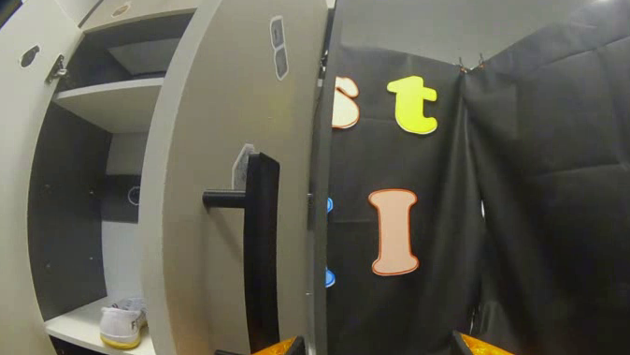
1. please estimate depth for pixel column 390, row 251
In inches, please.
about 36.5 inches
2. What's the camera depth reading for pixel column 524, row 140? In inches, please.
about 29.3 inches
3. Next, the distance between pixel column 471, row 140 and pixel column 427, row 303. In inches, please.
about 28.2 inches
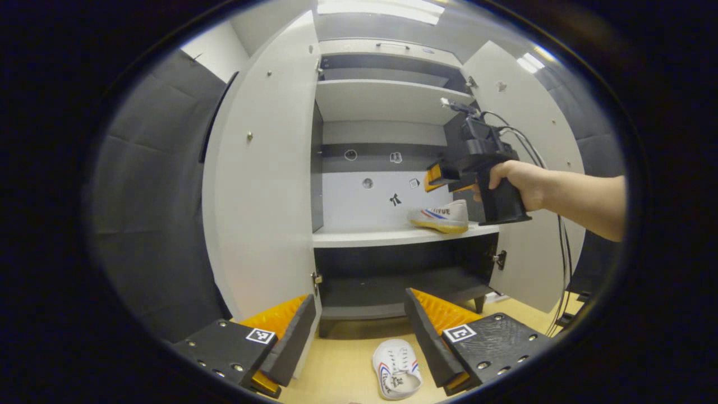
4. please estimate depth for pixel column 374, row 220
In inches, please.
about 25.5 inches
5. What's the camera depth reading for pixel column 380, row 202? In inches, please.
about 25.4 inches
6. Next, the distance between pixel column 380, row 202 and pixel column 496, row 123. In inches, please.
about 19.6 inches
